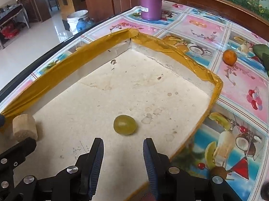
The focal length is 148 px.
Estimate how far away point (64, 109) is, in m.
0.205
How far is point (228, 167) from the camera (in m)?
0.132
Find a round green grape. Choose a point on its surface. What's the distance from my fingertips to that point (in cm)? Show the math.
Where the fingertips would meet: at (123, 144), depth ~ 12.9 cm
Round green grape: at (125, 124), depth ~ 16.4 cm
Forward = object depth - fingertip depth = 16.4 - 12.9 = 3.5 cm
Right of the fingertips ~ 0.3 cm
Down from the fingertips ~ -1.3 cm
Total distance = sqrt(forward**2 + right**2 + down**2) = sqrt(3.5**2 + 0.3**2 + (-1.3)**2) = 3.7 cm
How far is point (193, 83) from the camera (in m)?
0.203
